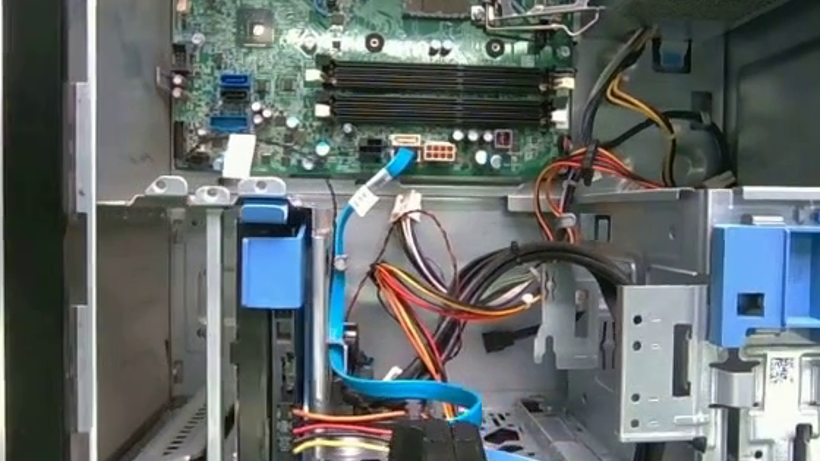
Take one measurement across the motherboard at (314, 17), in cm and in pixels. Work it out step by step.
Physical size ≈ 23.4 cm
Edge pixels: (175, 14), (564, 23)
Apparent size = √((564 - 175)² + (23 - 14)²) = 389 px
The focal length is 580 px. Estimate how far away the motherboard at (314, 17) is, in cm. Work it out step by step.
Depth = focal length × physical size / apparent size = 580 × 23.4 / 389 = 34.9 cm
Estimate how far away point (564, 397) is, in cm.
38.3
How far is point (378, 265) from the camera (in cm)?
33.2
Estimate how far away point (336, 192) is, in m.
0.355
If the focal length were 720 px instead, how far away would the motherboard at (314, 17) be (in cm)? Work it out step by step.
Depth = focal length × physical size / apparent size = 720 × 23.4 / 389 = 43.3 cm
